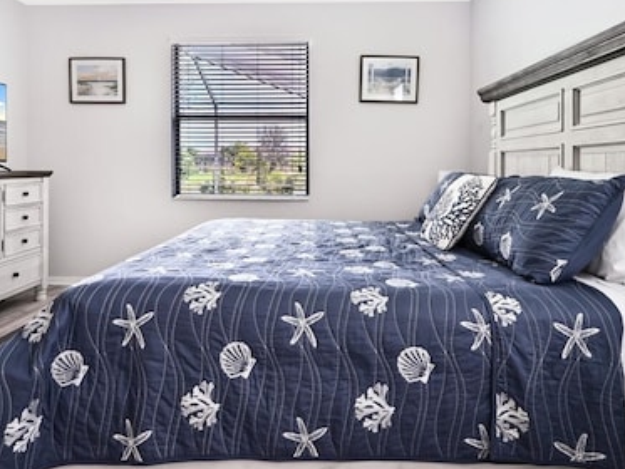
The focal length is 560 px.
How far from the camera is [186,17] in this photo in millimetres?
4555

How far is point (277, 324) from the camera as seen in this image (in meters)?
1.47

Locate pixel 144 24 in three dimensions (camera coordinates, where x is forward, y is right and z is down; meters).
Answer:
(4.53, -1.42, -1.78)

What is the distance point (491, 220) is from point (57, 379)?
63.0 inches

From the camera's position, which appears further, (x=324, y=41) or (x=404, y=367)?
(x=324, y=41)

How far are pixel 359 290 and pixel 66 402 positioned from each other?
83 cm

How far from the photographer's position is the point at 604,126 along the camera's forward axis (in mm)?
2423

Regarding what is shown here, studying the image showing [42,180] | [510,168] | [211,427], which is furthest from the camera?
[42,180]

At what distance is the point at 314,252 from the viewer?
88.5 inches

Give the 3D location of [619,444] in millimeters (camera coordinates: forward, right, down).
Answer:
(1531, 741, 515)

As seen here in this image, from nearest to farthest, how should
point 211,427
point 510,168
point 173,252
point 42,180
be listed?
point 211,427 → point 173,252 → point 510,168 → point 42,180

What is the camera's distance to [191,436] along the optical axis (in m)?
1.43

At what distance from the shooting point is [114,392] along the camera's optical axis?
1.41 meters

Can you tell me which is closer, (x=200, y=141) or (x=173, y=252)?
(x=173, y=252)

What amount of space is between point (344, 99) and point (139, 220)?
1997 millimetres

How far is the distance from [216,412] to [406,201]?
356 centimetres

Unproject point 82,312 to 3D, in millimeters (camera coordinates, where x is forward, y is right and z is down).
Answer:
(1422, -610, 208)

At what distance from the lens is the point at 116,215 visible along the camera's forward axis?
15.2 feet

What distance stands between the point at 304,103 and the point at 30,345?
12.0 ft

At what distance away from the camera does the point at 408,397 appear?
1.48 metres

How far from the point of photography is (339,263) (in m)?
1.96

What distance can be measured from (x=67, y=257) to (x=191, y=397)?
372 cm

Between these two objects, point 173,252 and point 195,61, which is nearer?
point 173,252
